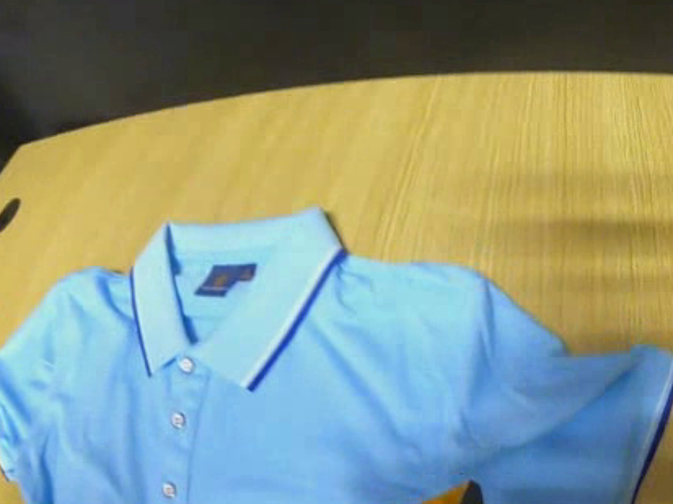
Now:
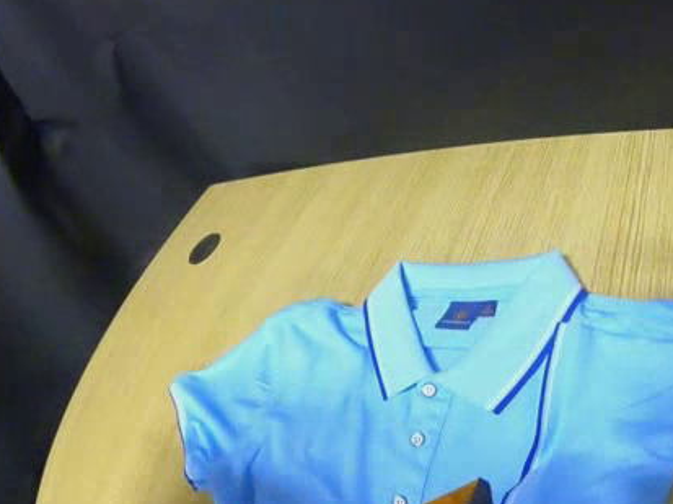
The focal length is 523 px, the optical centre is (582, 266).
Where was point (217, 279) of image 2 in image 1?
[15, 249]
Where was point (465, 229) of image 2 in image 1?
[236, 185]
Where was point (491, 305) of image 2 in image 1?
[250, 269]
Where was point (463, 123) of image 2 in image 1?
[250, 70]
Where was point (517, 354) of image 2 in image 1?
[271, 323]
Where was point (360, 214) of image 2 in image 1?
[143, 171]
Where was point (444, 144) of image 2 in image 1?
[231, 93]
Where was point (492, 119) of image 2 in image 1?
[279, 66]
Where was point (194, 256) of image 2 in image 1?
out of view
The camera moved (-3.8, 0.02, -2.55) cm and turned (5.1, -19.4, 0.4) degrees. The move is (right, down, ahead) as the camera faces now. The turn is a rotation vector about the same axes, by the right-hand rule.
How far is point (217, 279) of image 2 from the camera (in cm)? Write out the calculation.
Match in image 1: (15, 249)
Lens distortion: too large to triangulate
Estimated depth ≈ 47.2 cm
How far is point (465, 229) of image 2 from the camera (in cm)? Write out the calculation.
Match in image 1: (236, 185)
Lens distortion: too large to triangulate
Estimated depth ≈ 41.9 cm
